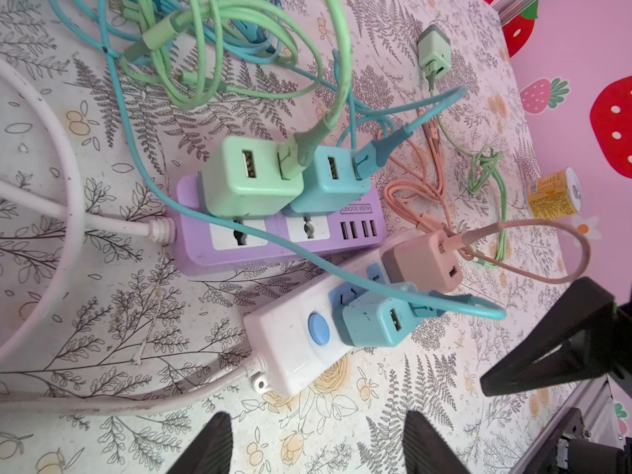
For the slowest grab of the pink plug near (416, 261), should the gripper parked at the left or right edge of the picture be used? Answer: left
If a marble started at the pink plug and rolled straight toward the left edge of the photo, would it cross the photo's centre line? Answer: yes
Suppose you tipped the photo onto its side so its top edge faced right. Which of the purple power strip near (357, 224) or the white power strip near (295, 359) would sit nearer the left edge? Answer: the white power strip
